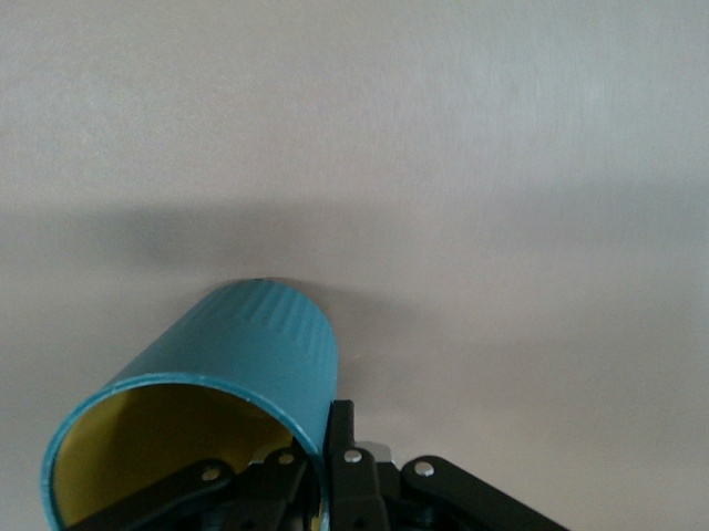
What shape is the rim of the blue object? Round
whats closer to the camera the surface at (444, 490) or the surface at (686, 211) surface at (444, 490)
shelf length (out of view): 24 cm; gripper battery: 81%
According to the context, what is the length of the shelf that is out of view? 24 cm
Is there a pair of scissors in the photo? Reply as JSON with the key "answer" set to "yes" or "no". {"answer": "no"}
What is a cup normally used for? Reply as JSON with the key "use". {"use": "holding drinks"}
Check whether the cup at (238, 354) lies at a greater depth than the surface at (48, 43). Answer yes or no. no
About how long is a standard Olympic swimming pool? 50 metres
depth from camera for the surface at (6, 358)
(Unit: cm) Digits only. 21.6
Between the surface at (400, 163) and the surface at (643, 507), which is further from where the shot was taken? surface at (643, 507)
